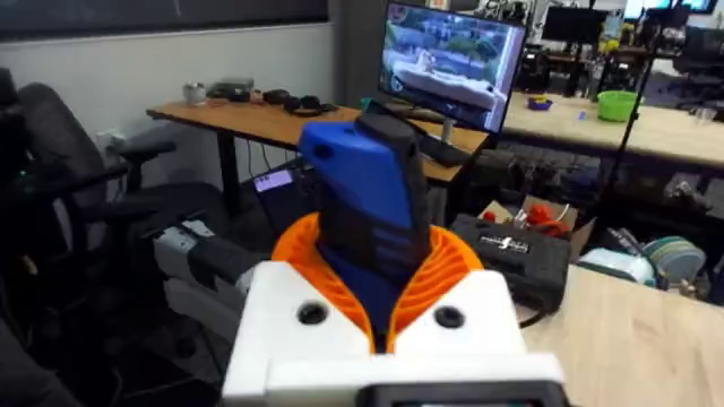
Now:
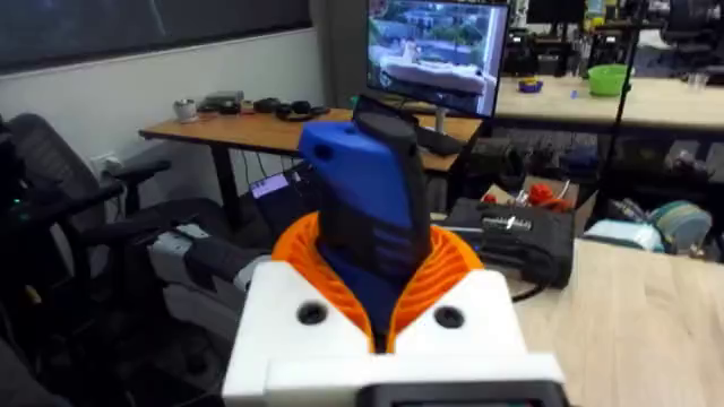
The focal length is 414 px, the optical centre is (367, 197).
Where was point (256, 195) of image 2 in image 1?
[258, 188]
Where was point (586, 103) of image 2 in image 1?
[593, 126]
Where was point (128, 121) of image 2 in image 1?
[137, 100]
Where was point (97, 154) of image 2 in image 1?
[104, 129]
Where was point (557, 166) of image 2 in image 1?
[557, 184]
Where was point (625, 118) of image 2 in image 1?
[629, 145]
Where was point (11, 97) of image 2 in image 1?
[24, 65]
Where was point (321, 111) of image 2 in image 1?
[330, 108]
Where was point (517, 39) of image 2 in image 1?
[531, 55]
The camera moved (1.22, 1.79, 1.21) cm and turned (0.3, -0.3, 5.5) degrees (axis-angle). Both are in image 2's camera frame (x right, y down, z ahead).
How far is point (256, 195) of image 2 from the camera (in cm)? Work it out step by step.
Match in image 1: (258, 188)
Lens distortion: small
With the camera's turn undone = (258, 188) rotated by (-0.3, 0.3, -5.5) degrees = (260, 201)
Shift in y = 201 - 195 = 6 px, too small to triangulate
Depth: about 115.6 cm
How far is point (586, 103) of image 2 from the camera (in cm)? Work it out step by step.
Match in image 1: (593, 126)
Lens distortion: small
With the camera's turn undone = (593, 126) rotated by (-0.3, 0.3, -5.5) degrees = (588, 107)
Shift in y = 107 - 103 = 4 px, too small to triangulate
Depth: about 212.3 cm
